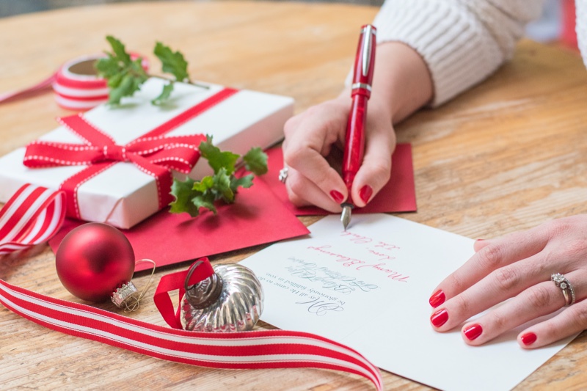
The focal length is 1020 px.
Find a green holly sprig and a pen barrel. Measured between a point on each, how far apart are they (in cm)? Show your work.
Green holly sprig: pixel (216, 181), depth ≈ 64.0 cm
Pen barrel: pixel (354, 139), depth ≈ 65.5 cm
Difference in the image plane ≈ 9.2 cm
Depth difference = 65.5 − 64.0 = 1.5 cm
Straight-line distance = √(difference in the image plane² + depth difference²) = √(9.2² + 1.5²) = 9.3 cm
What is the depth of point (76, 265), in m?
0.553
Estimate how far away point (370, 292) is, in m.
0.558
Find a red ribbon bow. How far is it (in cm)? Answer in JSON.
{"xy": [133, 152], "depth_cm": 66.7}
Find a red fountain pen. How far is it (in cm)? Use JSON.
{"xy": [358, 112], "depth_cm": 66.8}
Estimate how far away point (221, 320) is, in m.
0.522
